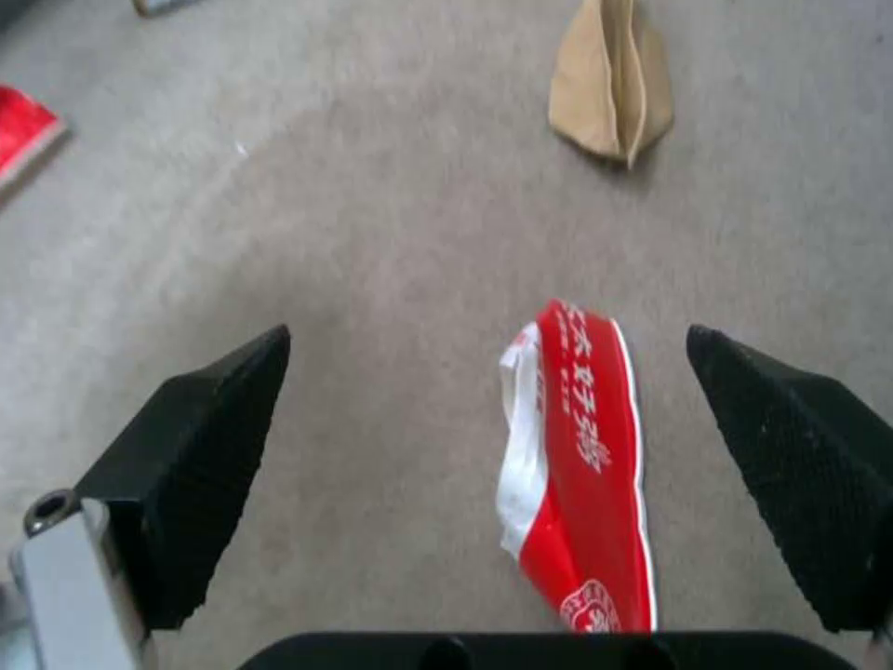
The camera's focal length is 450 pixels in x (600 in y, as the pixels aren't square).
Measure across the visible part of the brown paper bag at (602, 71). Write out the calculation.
Real size ~ 10.6 cm
Edge pixels: (558, 54), (671, 99)
Apparent size = sqrt((671 - 558)**2 + (99 - 54)**2) = 122 px
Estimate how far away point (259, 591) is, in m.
0.261
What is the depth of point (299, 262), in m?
0.373
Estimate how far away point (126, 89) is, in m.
0.569
